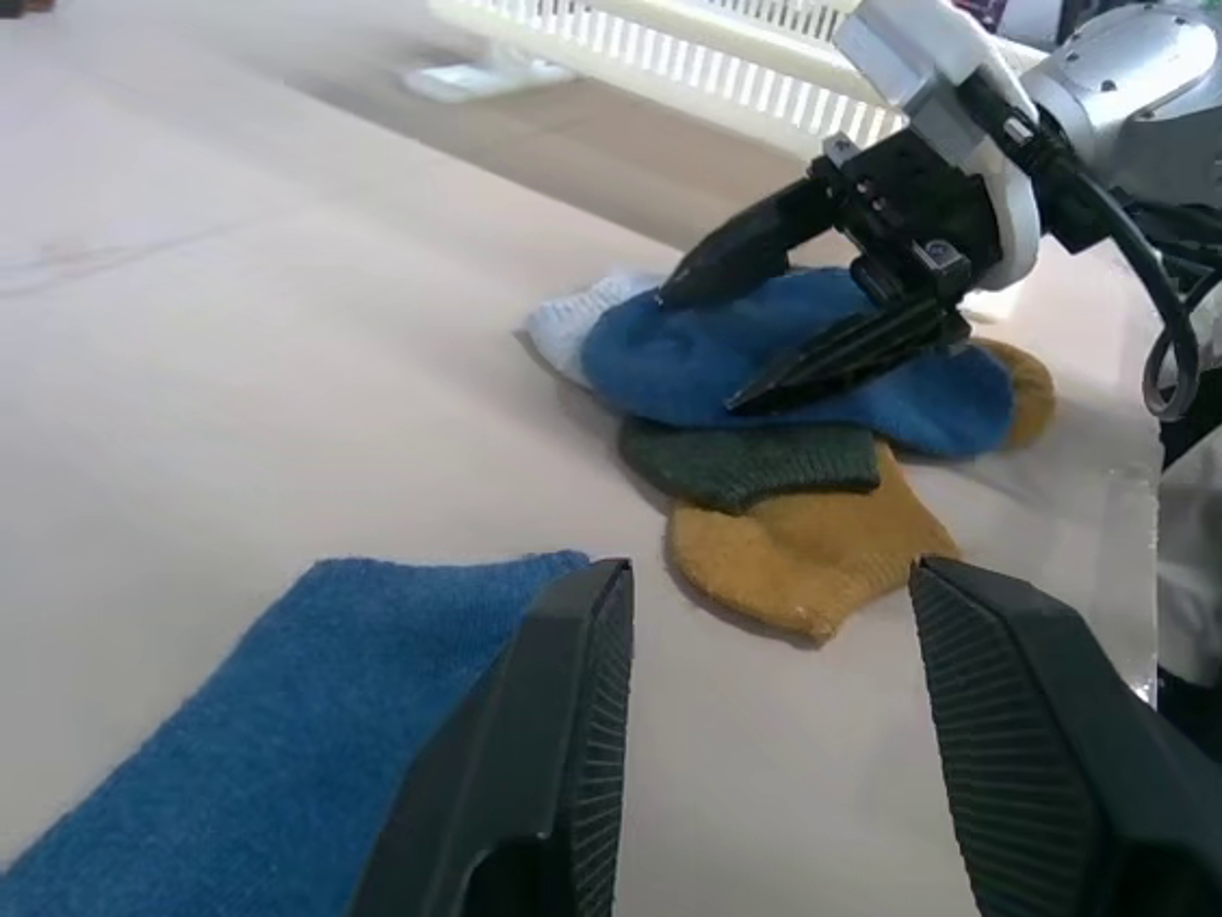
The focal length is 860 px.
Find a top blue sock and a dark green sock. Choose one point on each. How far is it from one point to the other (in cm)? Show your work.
Top blue sock: pixel (690, 358), depth ≈ 29.9 cm
Dark green sock: pixel (750, 460), depth ≈ 27.7 cm
Gap in the image plane ≈ 4.2 cm
Depth gap = 29.9 - 27.7 = 2.2 cm
Total distance = √(gap in the image plane² + depth gap²) = √(4.2² + 2.2²) = 4.7 cm
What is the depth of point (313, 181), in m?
0.373
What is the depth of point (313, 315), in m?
0.295
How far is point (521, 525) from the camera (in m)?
0.241
